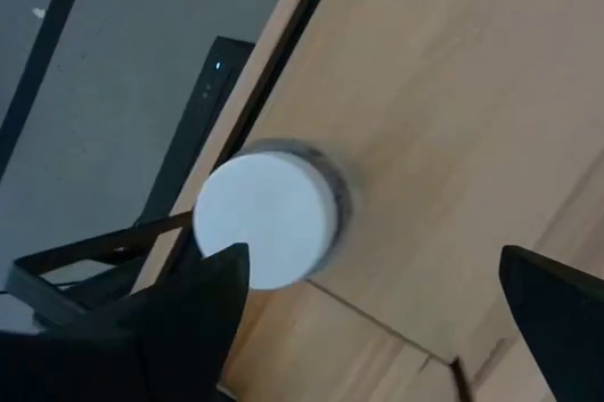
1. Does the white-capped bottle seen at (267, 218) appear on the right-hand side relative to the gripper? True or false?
False.
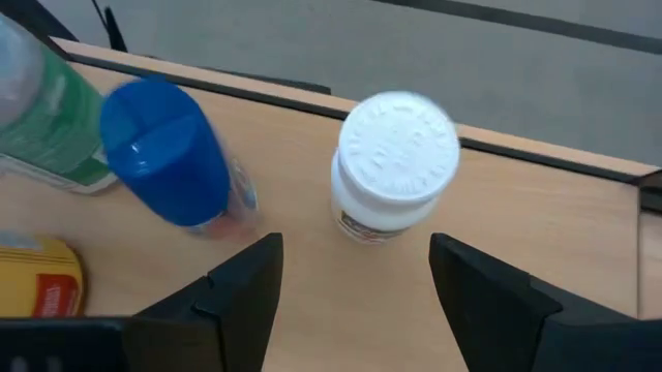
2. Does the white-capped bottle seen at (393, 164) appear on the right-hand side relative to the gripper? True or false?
True.
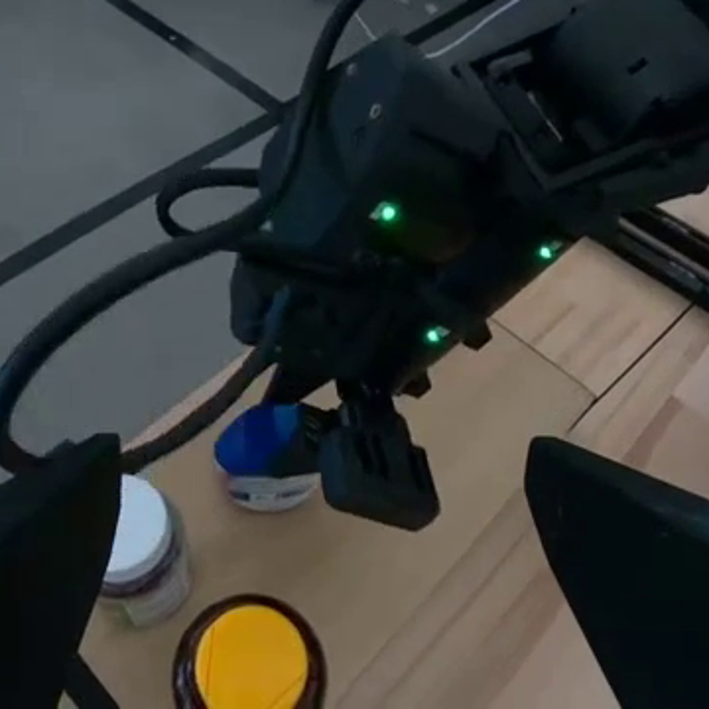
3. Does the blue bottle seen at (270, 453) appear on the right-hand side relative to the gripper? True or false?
False.
